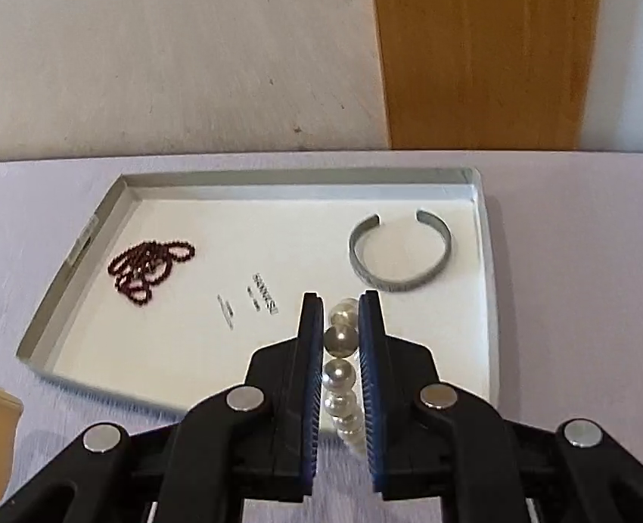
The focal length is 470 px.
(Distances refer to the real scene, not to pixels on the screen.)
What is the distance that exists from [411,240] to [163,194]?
21.3 centimetres

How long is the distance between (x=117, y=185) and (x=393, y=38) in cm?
25.7

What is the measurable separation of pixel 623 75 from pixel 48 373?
18.50 inches

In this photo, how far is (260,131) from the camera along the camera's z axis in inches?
16.35

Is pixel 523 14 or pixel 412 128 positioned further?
pixel 412 128

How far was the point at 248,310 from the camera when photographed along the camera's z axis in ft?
0.98

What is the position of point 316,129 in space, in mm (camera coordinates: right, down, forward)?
(-5, -116, 402)

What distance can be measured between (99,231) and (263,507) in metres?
0.25

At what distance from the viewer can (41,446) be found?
0.25 metres

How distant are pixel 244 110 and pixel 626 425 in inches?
14.99

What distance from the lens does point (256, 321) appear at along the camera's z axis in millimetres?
292

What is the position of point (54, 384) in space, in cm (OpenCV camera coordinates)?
(-18.5, 9.2, 28.1)

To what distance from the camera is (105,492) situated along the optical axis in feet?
0.18

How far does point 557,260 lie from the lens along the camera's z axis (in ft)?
0.91

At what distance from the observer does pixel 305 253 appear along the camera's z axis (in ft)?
1.05

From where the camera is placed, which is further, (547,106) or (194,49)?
(194,49)

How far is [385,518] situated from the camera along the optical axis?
205 millimetres

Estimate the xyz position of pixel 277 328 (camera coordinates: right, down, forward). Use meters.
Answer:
(-0.027, 0.041, 0.286)

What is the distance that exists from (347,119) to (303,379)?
13.23 inches

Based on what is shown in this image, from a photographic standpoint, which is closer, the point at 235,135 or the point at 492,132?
the point at 492,132

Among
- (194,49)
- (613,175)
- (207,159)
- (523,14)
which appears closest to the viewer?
(523,14)

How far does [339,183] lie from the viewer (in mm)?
341

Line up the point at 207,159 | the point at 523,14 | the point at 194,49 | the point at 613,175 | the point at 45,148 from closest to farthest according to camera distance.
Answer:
the point at 523,14, the point at 613,175, the point at 194,49, the point at 207,159, the point at 45,148
